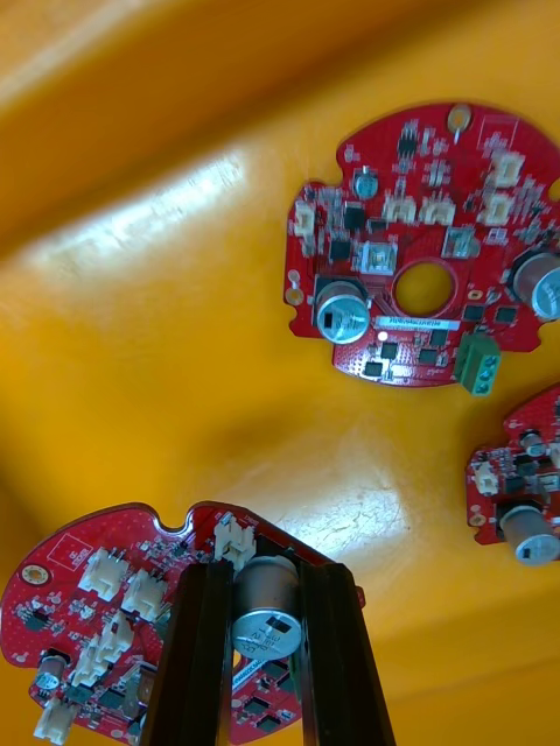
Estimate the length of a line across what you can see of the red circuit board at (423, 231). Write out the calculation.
True size ~ 9.0 cm
Opposite edges: (415, 386), (430, 104)
Size in the image = sqrt((430 - 415)**2 + (386 - 104)**2) = 282 px
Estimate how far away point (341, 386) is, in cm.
17.0
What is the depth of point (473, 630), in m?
0.206
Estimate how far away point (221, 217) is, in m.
0.153
